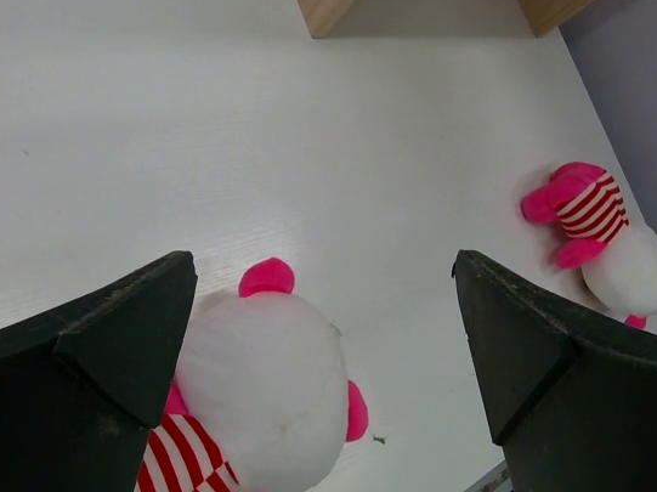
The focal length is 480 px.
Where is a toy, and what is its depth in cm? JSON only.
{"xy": [624, 260], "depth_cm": 50.1}
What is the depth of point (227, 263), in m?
0.350
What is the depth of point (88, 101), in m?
0.334
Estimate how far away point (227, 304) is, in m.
0.293
